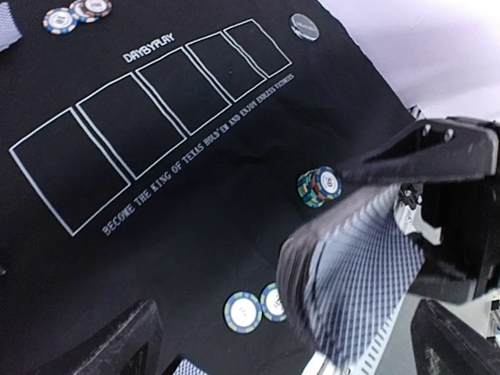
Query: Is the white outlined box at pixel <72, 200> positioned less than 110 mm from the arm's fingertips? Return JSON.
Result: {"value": false}
